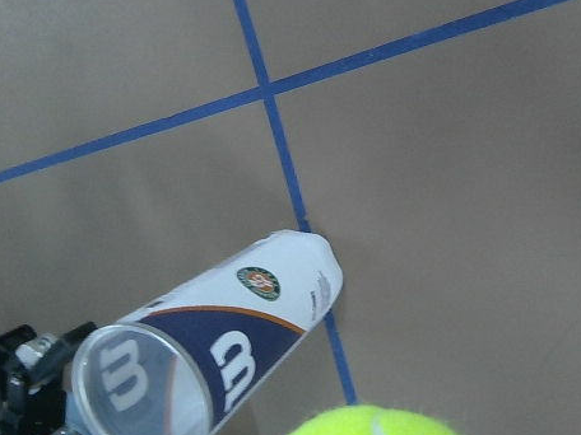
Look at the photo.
1. Let me know the depth of the spot at pixel (x=474, y=388).
A: 43.2 cm B: 83.9 cm
A: 43.2 cm
2. please estimate depth for the spot at pixel (x=352, y=65)
A: 65.4 cm B: 42.0 cm C: 158.8 cm D: 101.9 cm
B: 42.0 cm
3. Tell me the distance from the camera to the spot at pixel (x=186, y=331).
A: 10.8 cm B: 17.7 cm C: 29.0 cm D: 47.5 cm
C: 29.0 cm
4. From this vantage point, how far off is the spot at pixel (x=542, y=34)?
A: 16.6 cm B: 36.3 cm
B: 36.3 cm
5. Let me know the depth of the spot at pixel (x=226, y=171).
A: 48.5 cm B: 221.4 cm C: 103.6 cm D: 473.0 cm
A: 48.5 cm
6. Please tell me the depth of the spot at pixel (x=94, y=19) as seen from the camera.
A: 27.7 cm B: 8.2 cm C: 50.8 cm D: 15.1 cm
C: 50.8 cm
7. Measure how far the spot at pixel (x=542, y=34) and the spot at pixel (x=352, y=65) are from each other.
A: 6.3 cm B: 12.9 cm C: 26.1 cm
B: 12.9 cm
